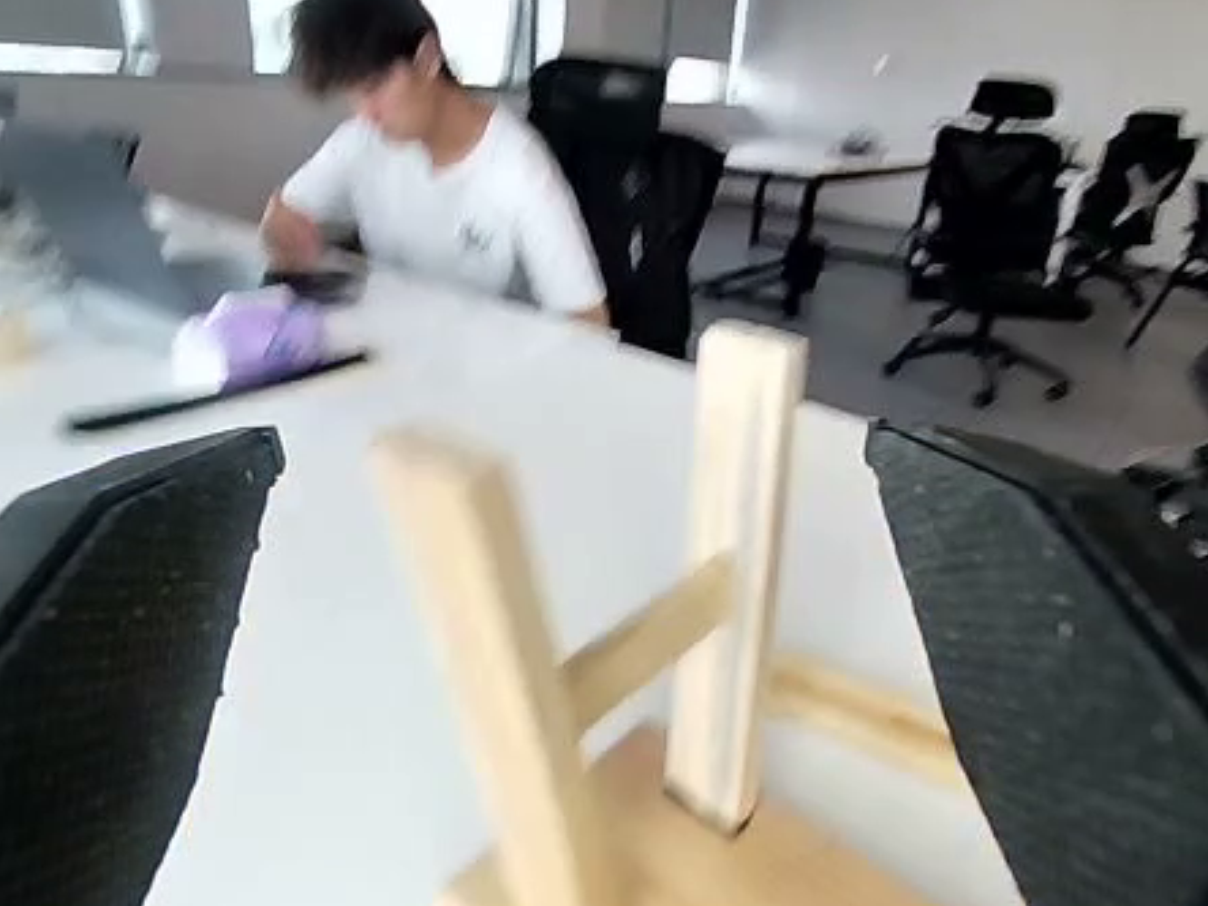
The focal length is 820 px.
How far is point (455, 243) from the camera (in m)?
1.278
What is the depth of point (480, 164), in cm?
123.5
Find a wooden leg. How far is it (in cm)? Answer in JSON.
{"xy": [746, 365], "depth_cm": 31.4}
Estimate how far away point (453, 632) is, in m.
0.224
